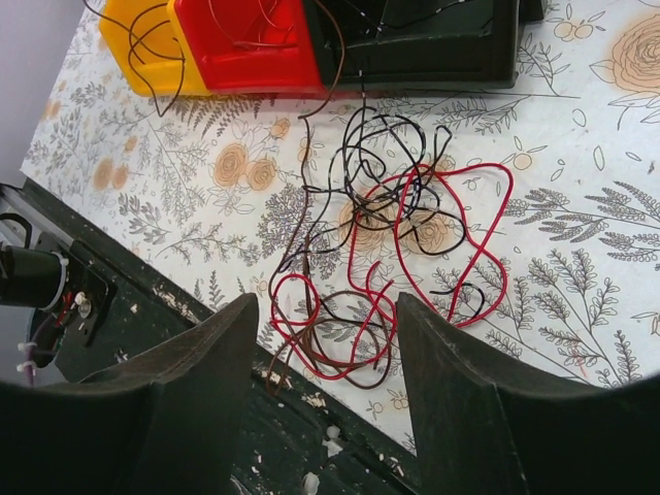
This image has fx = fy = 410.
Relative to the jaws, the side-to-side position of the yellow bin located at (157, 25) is 0.17 metres left.
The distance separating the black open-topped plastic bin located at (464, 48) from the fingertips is 0.15 metres.
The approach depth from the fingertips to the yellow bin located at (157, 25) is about 0.34 metres.
